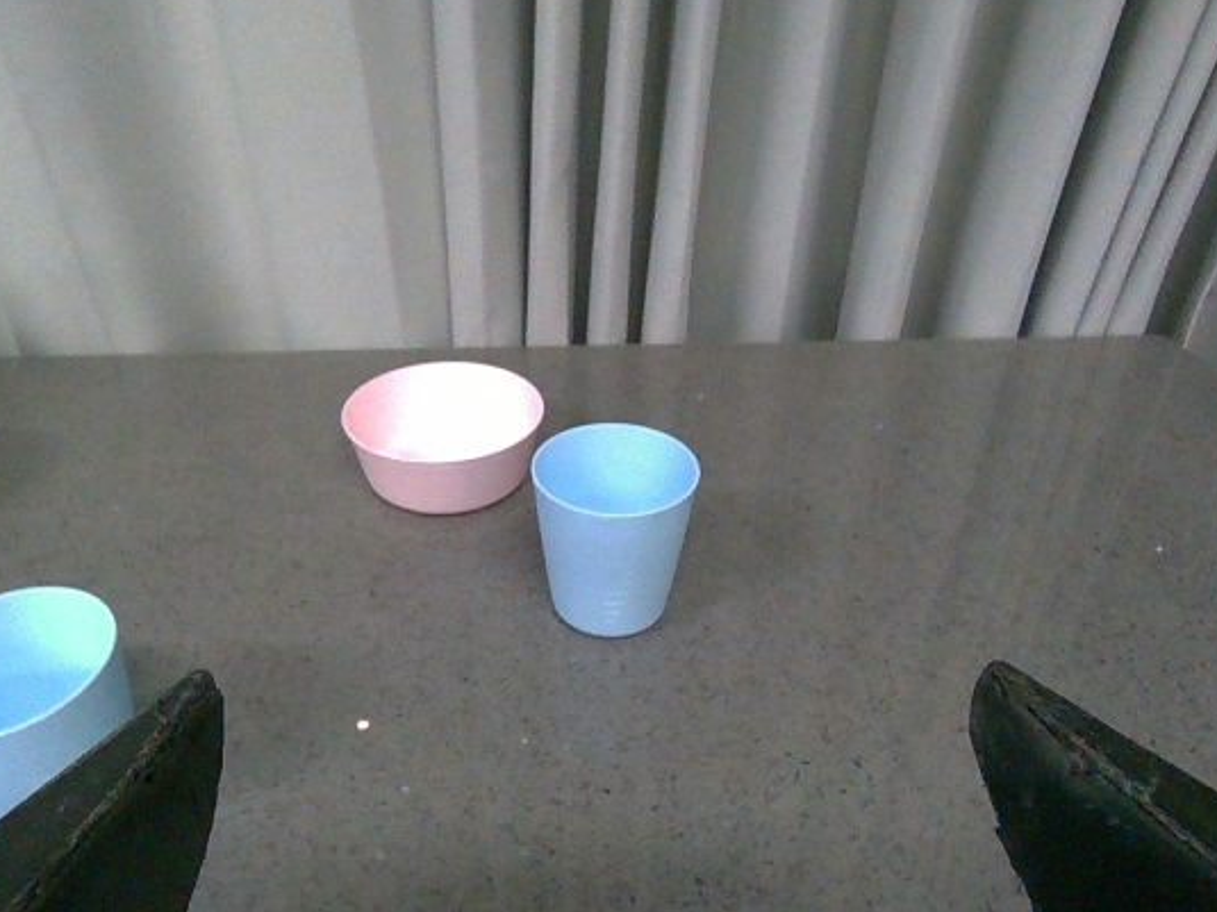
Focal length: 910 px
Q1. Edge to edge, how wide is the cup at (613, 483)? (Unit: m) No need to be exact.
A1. 0.07

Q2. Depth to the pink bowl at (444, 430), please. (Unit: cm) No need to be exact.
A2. 60

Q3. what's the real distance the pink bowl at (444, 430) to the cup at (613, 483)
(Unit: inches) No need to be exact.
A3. 7

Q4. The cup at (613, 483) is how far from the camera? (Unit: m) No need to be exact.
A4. 0.46

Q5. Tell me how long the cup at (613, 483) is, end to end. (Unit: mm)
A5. 102

